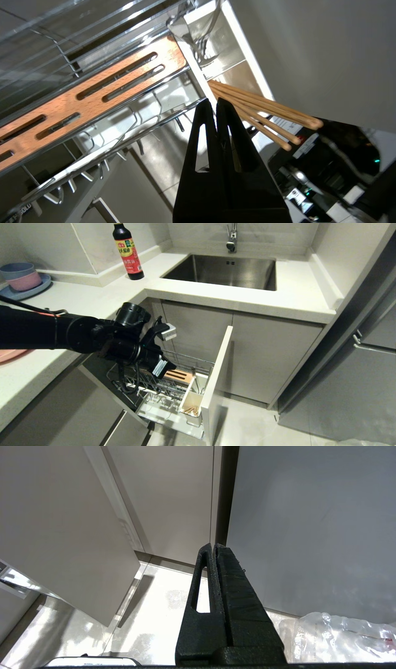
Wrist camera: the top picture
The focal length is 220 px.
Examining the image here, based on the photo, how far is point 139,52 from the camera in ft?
0.865

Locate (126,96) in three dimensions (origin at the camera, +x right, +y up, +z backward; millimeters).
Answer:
(-91, 19, -271)

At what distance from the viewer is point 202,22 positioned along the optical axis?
11.13 inches

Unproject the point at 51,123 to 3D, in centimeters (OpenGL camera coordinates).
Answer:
(-18.0, -1.5, -26.1)

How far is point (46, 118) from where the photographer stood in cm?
25.9

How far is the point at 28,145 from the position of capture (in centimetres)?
26.6

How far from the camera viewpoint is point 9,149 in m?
0.263

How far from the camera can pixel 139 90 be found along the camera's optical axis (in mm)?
272

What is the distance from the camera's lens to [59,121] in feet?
0.857

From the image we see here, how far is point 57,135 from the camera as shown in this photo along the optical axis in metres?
0.267

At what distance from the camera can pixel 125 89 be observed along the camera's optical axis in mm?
271

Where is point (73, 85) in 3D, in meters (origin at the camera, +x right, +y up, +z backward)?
(-0.150, 0.031, -0.259)
